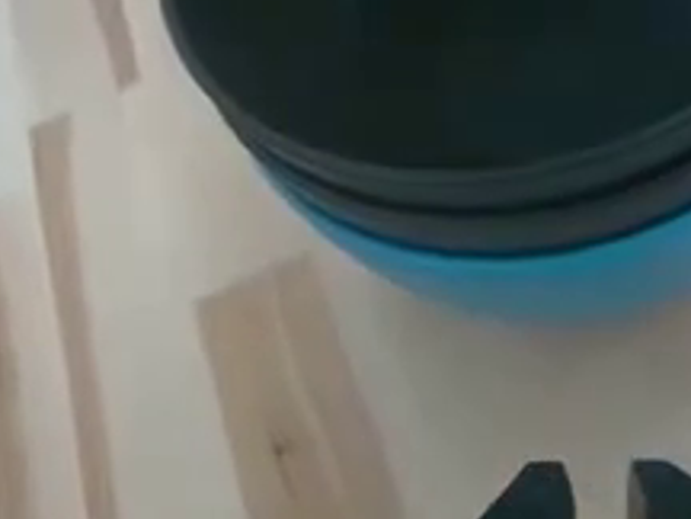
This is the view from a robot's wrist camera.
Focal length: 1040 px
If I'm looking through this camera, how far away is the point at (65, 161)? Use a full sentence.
In camera coordinates, the point at (65, 161) has a depth of 37.5 cm.
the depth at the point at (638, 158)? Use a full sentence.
The point at (638, 158) lies at roughly 17.6 cm from the camera.
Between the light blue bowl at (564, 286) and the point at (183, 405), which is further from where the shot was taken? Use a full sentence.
From the camera's viewpoint, the farther of the point at (183, 405) and the light blue bowl at (564, 286) is the point at (183, 405).
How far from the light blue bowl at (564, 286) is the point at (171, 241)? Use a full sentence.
From the point at (171, 241) to the light blue bowl at (564, 286) it is 17.0 cm.
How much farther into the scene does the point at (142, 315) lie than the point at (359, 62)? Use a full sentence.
Taking the point at (359, 62) as the reference, the point at (142, 315) is farther away by 7.7 cm.
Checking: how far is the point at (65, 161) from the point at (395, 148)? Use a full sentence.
The distance separating the point at (65, 161) and the point at (395, 148) is roughly 16.9 cm.
